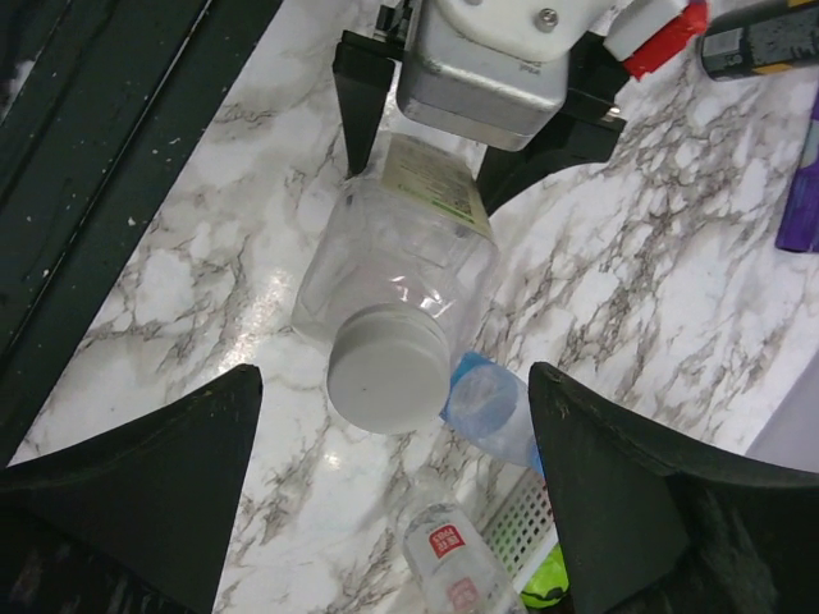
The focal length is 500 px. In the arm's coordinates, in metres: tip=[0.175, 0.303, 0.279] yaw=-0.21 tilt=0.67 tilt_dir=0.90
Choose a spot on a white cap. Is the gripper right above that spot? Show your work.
White cap: at (388, 374)
Where the gripper would land: (386, 368)
Error right in the picture ≈ 0.001 m
Error up in the picture ≈ -0.003 m
Picture right, in the arm's axes = (cos(yaw), sin(yaw)) = (cos(-0.21), sin(-0.21)) = (0.978, -0.208)
Picture up, in the arm's axes = (-sin(yaw), cos(yaw)) = (0.208, 0.978)
Move = error right × picture right + error up × picture up = 0.001 × (0.978, -0.208) + (-0.003) × (0.208, 0.978) = (0.000, -0.003) m
Goal = tip + move = (0.175, 0.303) + (0.000, -0.003) = (0.175, 0.300) m
Distance to move = √(0.000² + (-0.003)²) = 0.003 m
Lined up (within 0.02 m)? 0.003 < 0.02, so yes
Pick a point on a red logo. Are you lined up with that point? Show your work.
Red logo: at (444, 540)
Where the gripper would land: (386, 368)
Error right in the picture ≈ 0.090 m
Error up in the picture ≈ -0.223 m
Picture right, in the arm's axes = (cos(yaw), sin(yaw)) = (cos(-0.21), sin(-0.21)) = (0.978, -0.208)
Picture up, in the arm's axes = (-sin(yaw), cos(yaw)) = (0.208, 0.978)
Move = error right × picture right + error up × picture up = 0.090 × (0.978, -0.208) + (-0.223) × (0.208, 0.978) = (0.042, -0.237) m
Goal = tip + move = (0.175, 0.303) + (0.042, -0.237) = (0.217, 0.066) m
Distance to move = √(0.042² + (-0.237)²) = 0.241 m
Lined up (within 0.02 m)? 0.241 ≥ 0.02, so no
